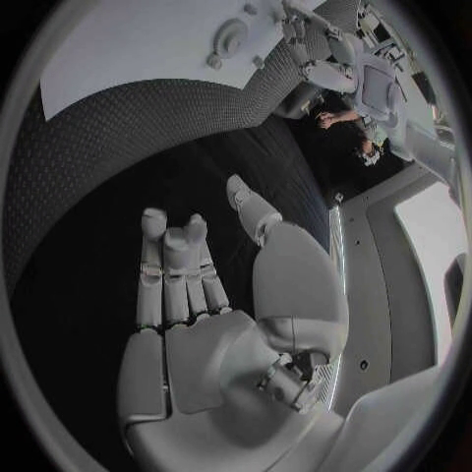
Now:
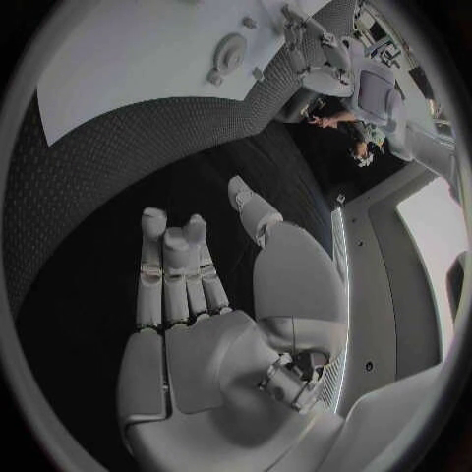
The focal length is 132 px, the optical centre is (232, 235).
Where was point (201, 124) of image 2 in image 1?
[199, 110]
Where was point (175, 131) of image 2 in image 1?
[173, 115]
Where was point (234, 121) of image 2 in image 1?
[233, 110]
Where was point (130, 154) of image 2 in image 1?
[126, 135]
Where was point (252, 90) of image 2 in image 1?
[252, 79]
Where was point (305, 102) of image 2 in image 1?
[306, 98]
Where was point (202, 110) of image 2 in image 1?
[200, 95]
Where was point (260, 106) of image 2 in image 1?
[260, 97]
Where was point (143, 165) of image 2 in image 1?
[139, 148]
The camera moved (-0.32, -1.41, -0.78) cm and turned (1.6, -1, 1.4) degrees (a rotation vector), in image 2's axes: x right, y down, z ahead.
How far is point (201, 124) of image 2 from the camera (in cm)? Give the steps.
Match in image 1: (199, 110)
Lens distortion: too large to triangulate
Depth ≈ 26.1 cm
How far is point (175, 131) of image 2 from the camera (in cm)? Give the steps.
Match in image 1: (173, 115)
Lens distortion: too large to triangulate
Depth ≈ 21.5 cm
